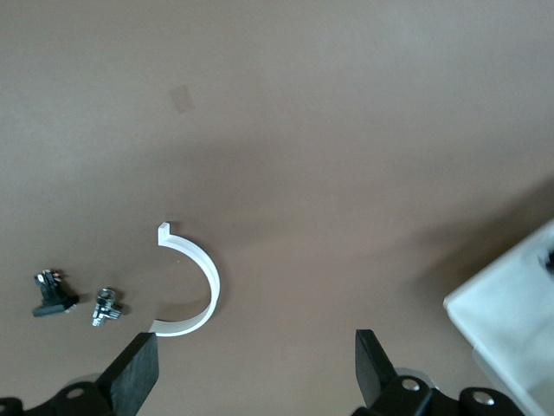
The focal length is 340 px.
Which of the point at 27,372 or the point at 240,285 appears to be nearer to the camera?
the point at 240,285

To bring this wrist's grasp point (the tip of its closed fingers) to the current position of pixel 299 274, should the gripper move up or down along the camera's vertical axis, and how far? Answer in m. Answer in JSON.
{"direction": "down", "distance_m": 0.028}

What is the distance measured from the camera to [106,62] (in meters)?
0.395

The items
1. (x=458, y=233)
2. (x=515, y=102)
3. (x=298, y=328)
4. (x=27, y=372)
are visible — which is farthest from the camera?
(x=27, y=372)

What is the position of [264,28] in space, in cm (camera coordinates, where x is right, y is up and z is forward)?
(-1.7, 21.0, 38.1)

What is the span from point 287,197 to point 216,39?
0.208 m

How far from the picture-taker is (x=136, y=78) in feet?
1.315

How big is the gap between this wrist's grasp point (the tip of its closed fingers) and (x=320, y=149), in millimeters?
305

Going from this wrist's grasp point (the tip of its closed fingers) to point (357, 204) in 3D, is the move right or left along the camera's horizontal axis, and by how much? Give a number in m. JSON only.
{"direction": "right", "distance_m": 0.115}

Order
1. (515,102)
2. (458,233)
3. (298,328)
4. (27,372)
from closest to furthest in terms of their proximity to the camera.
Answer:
(515,102) → (458,233) → (298,328) → (27,372)

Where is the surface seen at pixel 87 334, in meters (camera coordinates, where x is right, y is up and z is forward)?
(-0.306, -0.195, 0.531)

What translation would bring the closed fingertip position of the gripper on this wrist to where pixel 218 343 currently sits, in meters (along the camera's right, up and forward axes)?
(-0.087, -0.148, 0.369)

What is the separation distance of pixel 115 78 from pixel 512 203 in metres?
0.535

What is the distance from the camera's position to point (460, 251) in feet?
1.551

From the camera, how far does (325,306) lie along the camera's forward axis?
1.660 feet

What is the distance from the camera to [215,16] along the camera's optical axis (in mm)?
378

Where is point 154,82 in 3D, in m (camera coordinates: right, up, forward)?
(-0.151, 0.156, 0.403)

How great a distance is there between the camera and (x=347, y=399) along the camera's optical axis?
571 millimetres

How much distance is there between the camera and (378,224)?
0.461 meters

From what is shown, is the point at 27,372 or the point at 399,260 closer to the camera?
the point at 399,260

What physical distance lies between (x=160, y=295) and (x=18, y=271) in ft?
0.696

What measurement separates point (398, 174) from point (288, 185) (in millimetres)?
144

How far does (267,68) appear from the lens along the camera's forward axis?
0.396m

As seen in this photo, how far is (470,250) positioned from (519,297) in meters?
0.105

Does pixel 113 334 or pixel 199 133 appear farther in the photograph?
pixel 113 334

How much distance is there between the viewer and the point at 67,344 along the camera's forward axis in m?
0.539

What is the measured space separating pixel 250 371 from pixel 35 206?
40.7cm
